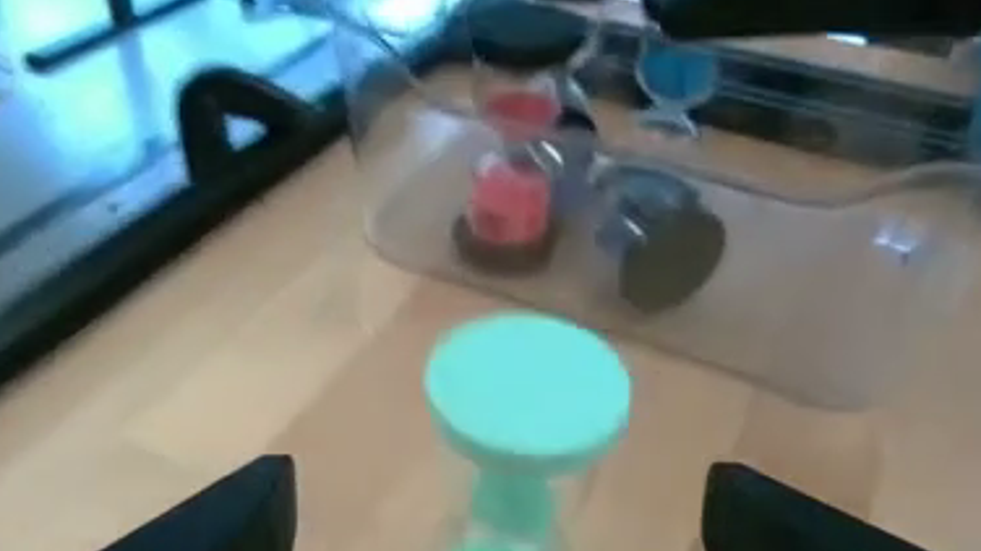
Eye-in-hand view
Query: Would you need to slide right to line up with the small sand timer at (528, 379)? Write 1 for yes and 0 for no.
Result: 1
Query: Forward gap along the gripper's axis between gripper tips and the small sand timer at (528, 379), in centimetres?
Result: 7.3 cm.
